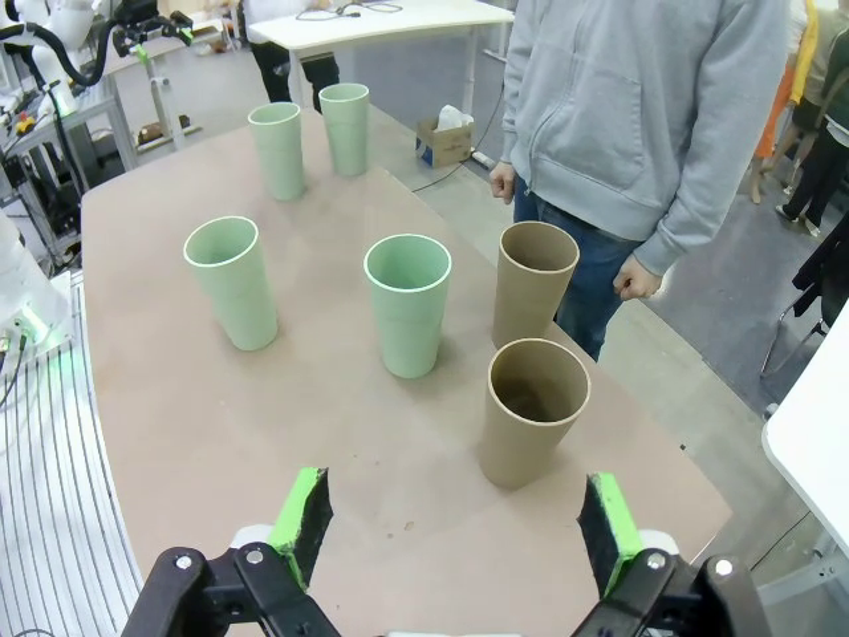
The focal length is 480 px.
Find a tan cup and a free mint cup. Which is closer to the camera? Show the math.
Tan cup: pixel (537, 392), depth ≈ 45.7 cm
Free mint cup: pixel (407, 266), depth ≈ 54.2 cm
Compare the depths: 45.7 < 54.2
Closer to the camera: tan cup
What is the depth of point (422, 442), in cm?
51.1
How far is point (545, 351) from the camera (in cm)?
41.6
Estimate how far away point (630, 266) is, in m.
0.771
